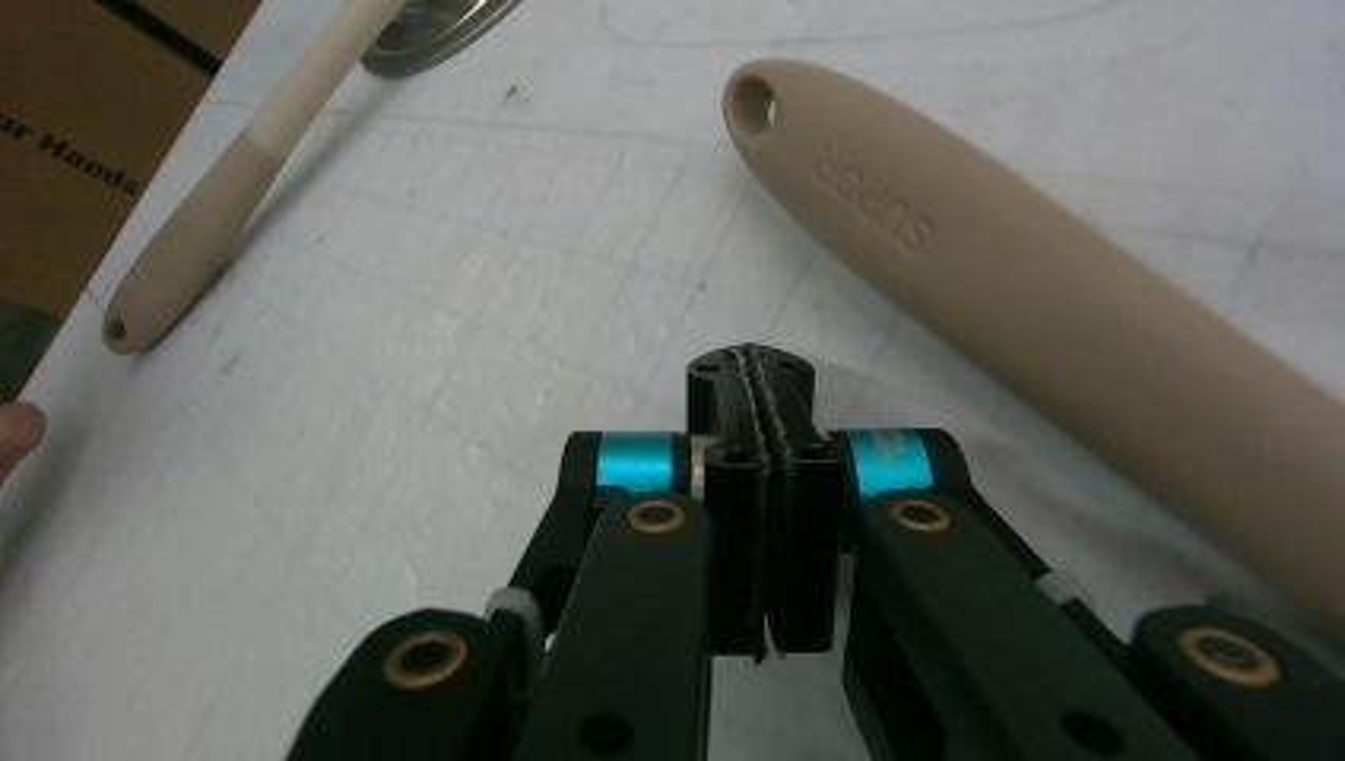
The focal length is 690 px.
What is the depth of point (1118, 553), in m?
0.080
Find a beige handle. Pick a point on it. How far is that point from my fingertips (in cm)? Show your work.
Where the fingertips would meet: pixel (728, 419), depth ~ 11.2 cm
Beige handle: pixel (1194, 410), depth ~ 7.4 cm
Forward = object depth - fingertip depth = 7.4 - 11.2 = -3.8 cm
Right of the fingertips ~ 4.7 cm
Down from the fingertips ~ -0.3 cm
Total distance = sqrt(forward**2 + right**2 + down**2) = sqrt((-3.8)**2 + 4.7**2 + (-0.3)**2) = 6.1 cm
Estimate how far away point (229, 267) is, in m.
0.270
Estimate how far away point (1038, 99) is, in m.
0.106
